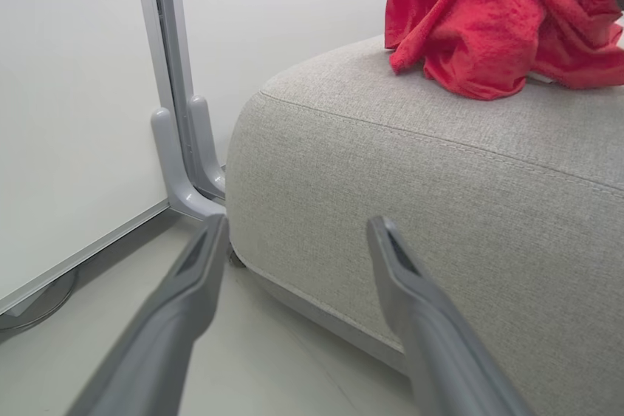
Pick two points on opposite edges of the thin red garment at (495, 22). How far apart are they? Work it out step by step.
True span ~ 19.8 cm
Opposite edges: (385, 22), (616, 22)
Apparent span = 616 - 385 = 231 px
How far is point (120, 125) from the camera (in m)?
0.526
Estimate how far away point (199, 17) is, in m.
0.583
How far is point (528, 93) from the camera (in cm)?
29.6
